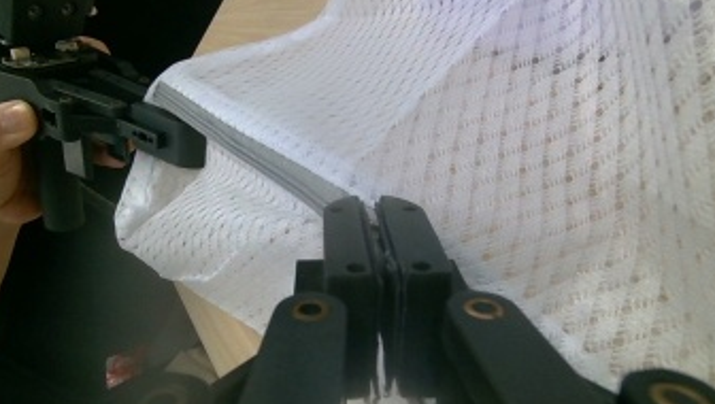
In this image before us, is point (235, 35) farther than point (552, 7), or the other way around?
point (235, 35)

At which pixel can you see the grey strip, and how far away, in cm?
[309, 183], 15.1 cm

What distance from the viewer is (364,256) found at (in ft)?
0.276

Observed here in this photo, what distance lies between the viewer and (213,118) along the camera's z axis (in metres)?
0.179

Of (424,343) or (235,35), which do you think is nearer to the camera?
(424,343)

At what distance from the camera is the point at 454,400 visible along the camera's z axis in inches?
2.91

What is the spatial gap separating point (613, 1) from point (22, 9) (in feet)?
0.781

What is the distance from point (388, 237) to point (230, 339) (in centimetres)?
20.3

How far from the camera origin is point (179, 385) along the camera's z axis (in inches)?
2.23

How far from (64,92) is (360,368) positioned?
0.645ft

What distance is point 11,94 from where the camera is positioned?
20.4 centimetres

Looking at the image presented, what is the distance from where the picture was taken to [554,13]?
6.70 inches

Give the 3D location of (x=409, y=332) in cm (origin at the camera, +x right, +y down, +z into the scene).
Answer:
(0.9, 2.3, 8.1)

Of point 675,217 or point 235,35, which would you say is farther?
point 235,35

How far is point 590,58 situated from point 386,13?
0.388 ft

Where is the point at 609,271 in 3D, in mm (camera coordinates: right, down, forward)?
(65, 18, 123)

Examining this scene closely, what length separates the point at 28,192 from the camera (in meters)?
0.265

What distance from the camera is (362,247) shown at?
87 millimetres
